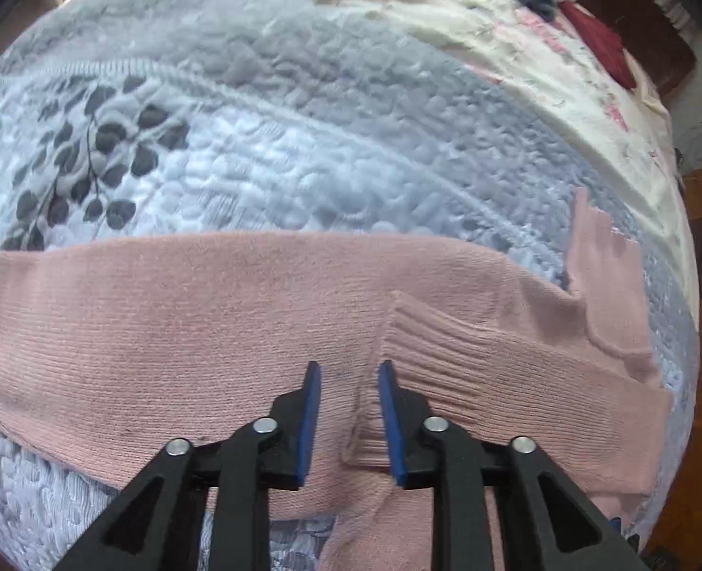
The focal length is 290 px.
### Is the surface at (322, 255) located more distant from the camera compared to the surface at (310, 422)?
yes

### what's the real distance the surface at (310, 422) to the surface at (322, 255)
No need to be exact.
about 94 millimeters

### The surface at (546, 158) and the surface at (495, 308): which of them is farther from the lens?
the surface at (546, 158)

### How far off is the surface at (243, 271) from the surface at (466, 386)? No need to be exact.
about 136 millimeters

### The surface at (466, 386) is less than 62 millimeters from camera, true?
no

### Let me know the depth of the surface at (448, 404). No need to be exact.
about 148 millimeters

